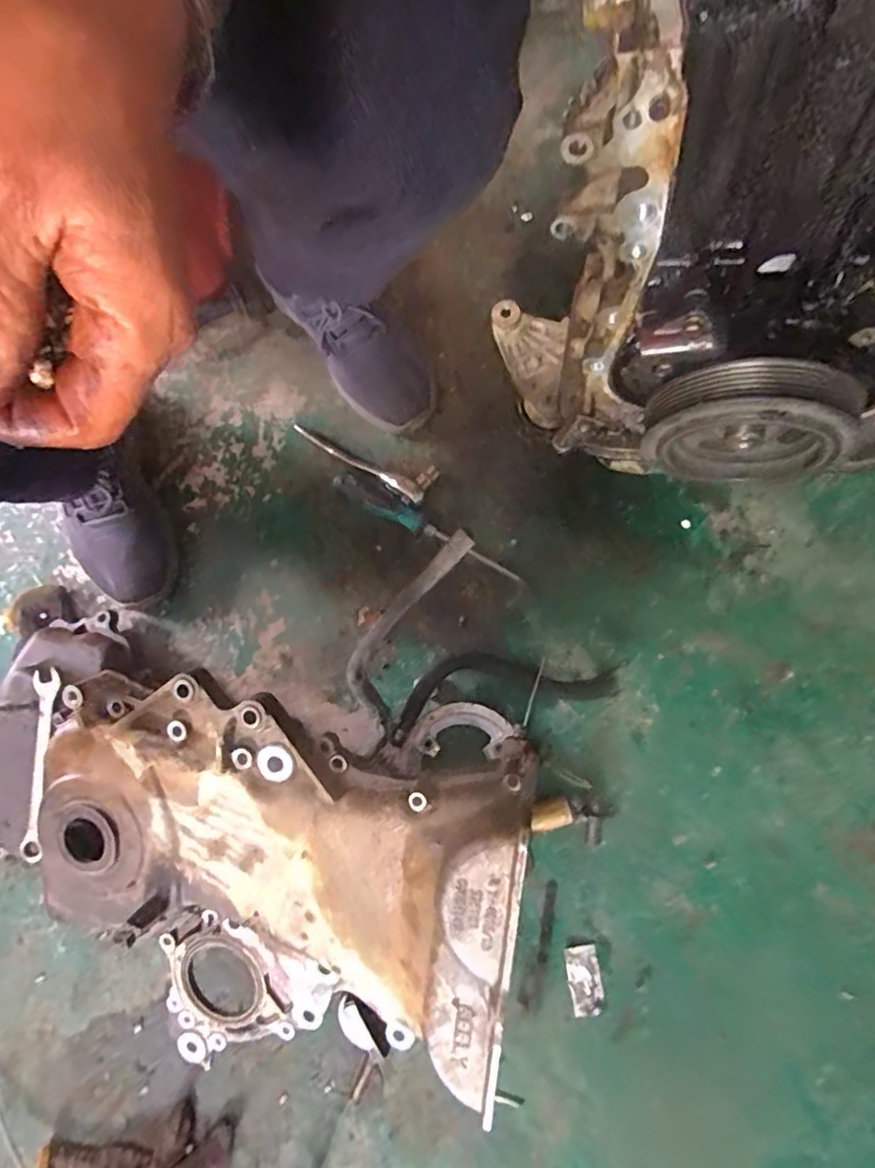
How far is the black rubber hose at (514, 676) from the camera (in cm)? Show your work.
Opposite edges: (393, 727), (616, 674)
Actual span across the line of sight ≈ 23.2 cm
Apparent span = √((616 - 393)² + (727 - 674)²) = 229 px
Focal length ≈ 570 px
Distance = focal length × actual span / apparent span = 570 × 23.2 / 229 = 57.7 cm
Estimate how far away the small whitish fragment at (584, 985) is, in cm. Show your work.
Opposite edges: (578, 944), (590, 1017)
Actual span across the line of sight ≈ 7.0 cm
Apparent span = √((590 - 578)² + (1017 - 944)²) = 74 px
Distance = focal length × actual span / apparent span = 570 × 7.0 / 74 = 53.9 cm
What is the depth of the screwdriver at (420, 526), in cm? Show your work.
Opposite edges: (346, 471), (513, 582)
Actual span across the line of sight ≈ 21.2 cm
Apparent span = √((513 - 346)² + (582 - 471)²) = 201 px
Distance = focal length × actual span / apparent span = 570 × 21.2 / 201 = 60.1 cm
